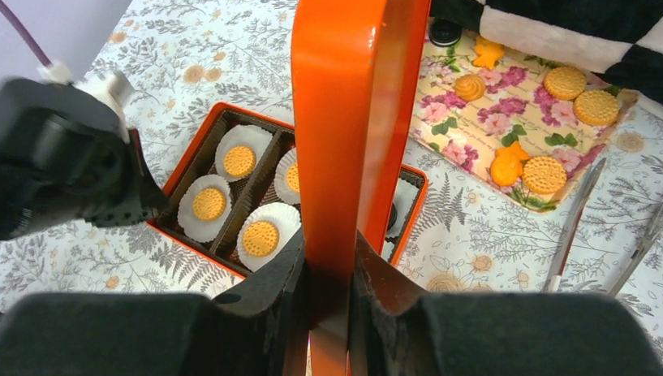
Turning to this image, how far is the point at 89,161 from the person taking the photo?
0.264 meters

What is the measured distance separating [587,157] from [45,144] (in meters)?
0.536

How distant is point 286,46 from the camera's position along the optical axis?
59.2cm

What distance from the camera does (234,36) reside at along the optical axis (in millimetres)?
627

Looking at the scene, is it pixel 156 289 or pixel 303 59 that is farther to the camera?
pixel 156 289

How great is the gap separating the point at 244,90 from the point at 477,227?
411 mm

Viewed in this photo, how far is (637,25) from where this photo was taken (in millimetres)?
314

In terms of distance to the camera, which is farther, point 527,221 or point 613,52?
point 527,221

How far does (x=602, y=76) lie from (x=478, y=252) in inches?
9.69

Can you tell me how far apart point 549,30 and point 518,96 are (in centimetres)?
11.3

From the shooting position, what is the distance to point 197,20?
2.178 ft

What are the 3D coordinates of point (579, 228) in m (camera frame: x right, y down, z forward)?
(0.286, 0.047, 0.400)

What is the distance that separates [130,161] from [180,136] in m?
0.235

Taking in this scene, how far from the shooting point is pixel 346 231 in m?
0.094

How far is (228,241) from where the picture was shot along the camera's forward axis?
46.0 cm

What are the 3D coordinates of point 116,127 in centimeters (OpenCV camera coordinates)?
(-16.7, -4.7, 27.0)

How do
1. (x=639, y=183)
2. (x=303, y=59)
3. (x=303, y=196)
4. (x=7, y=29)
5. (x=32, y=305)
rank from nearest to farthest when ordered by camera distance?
(x=32, y=305)
(x=303, y=59)
(x=303, y=196)
(x=639, y=183)
(x=7, y=29)

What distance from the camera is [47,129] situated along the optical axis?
238 millimetres

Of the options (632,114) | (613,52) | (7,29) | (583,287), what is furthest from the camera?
(7,29)

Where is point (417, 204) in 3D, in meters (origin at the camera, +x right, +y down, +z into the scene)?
(0.105, 0.020, 0.430)

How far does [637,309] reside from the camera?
36.1 centimetres

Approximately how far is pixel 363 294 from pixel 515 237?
0.395 m

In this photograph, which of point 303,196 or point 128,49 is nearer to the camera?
point 303,196
